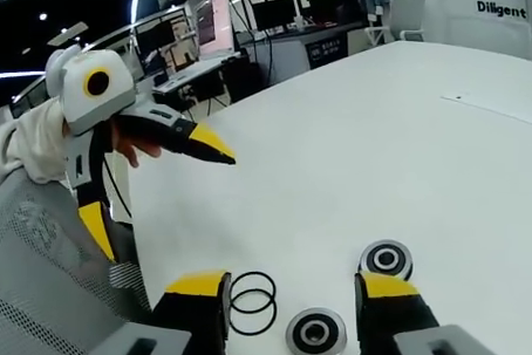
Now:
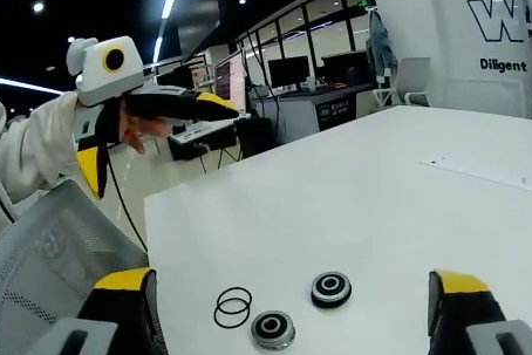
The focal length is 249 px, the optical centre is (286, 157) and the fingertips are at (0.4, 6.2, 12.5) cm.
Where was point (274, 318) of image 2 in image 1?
[319, 321]
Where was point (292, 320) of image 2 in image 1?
[345, 321]
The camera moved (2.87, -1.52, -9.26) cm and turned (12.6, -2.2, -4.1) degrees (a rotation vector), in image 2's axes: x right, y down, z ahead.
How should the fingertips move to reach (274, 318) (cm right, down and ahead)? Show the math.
Same point in image 1: (319, 321)
Lens distortion: significant, but it mostly cancels in the depth
Corrected for the turn = (319, 321) rotated by (-12.6, 2.2, 4.1) degrees = (320, 419)
Disparity in y = 419 - 318 = 101 px
Pixels from centre = 419 - 157 = 262 px
Depth = (focal length * move down - pixels from centre * move ahead) / disparity = (249 * (-1.52) - 262 * (-9.26)) / 101 = (-378.48 - (-2426.12)) / 101 = 2047.64 / 101 = 20.3 cm
Right of the camera: about -1.1 cm
Down from the camera: about 15.4 cm
From the fingertips = (right, down, depth) - fingertips = (-1.1, 15.4, 20.3) - (0.4, 6.2, 12.5) = (-1.5, 9.2, 7.8) cm
Between the fingers? no
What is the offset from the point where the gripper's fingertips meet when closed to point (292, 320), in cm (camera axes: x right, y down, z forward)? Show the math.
Same point in image 1: (345, 321)
Lens distortion: significant, but it mostly cancels in the depth
Corrected for the turn = (345, 321) rotated by (-12.6, 2.2, 4.1) degrees = (352, 423)
Disparity in y = 423 - 320 = 103 px
Pixels from centre = 423 - 157 = 266 px
Depth = (focal length * move down - pixels from centre * move ahead) / disparity = (249 * (-1.52) - 266 * (-9.26)) / 103 = (-378.48 - (-2463.16)) / 103 = 2084.68 / 103 = 20.2 cm
Right of the camera: about 0.6 cm
Down from the camera: about 15.7 cm
From the fingertips = (right, down, depth) - fingertips = (0.6, 15.7, 20.2) - (0.4, 6.2, 12.5) = (0.2, 9.5, 7.7) cm
Between the fingers? no
